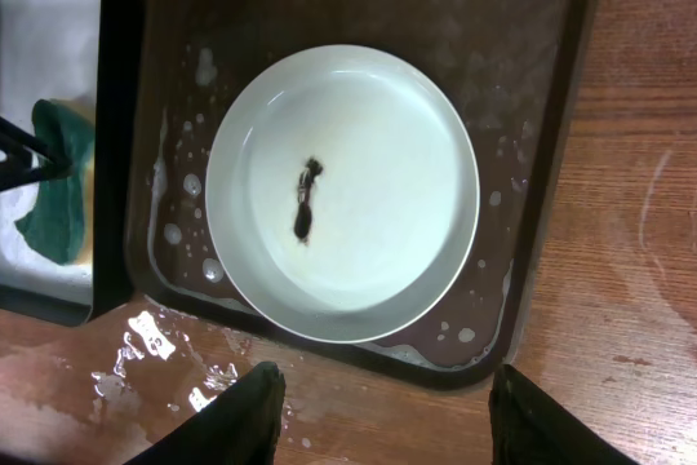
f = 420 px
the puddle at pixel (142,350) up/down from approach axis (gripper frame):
16 centimeters down.
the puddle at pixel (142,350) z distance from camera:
35 centimeters.
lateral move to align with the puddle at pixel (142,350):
20 centimeters left.
